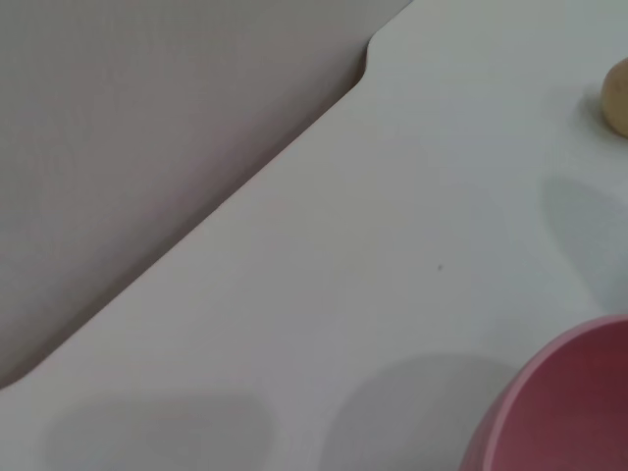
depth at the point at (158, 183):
35.8 cm.
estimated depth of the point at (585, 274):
35.4 cm.
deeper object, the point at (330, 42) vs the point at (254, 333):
The point at (330, 42).
